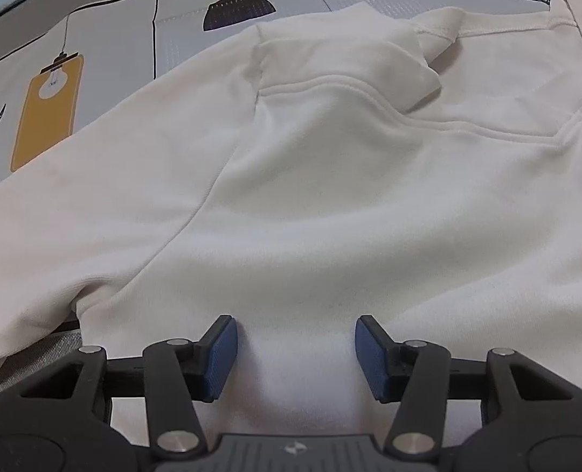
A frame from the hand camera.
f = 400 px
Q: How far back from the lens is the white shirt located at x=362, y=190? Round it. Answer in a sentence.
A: The white shirt located at x=362, y=190 sits 0.20 metres from the camera.
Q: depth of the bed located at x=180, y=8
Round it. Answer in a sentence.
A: The distance between the camera and the bed located at x=180, y=8 comes out to 0.30 metres.
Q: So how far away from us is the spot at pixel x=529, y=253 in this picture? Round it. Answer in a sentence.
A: The distance between the camera and the spot at pixel x=529, y=253 comes out to 0.17 metres.
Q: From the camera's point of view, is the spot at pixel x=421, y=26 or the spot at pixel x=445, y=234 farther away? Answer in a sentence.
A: Checking the spot at pixel x=445, y=234 against the spot at pixel x=421, y=26, the farther from the camera turns out to be the spot at pixel x=421, y=26.
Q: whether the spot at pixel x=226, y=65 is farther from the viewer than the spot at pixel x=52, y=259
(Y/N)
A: Y
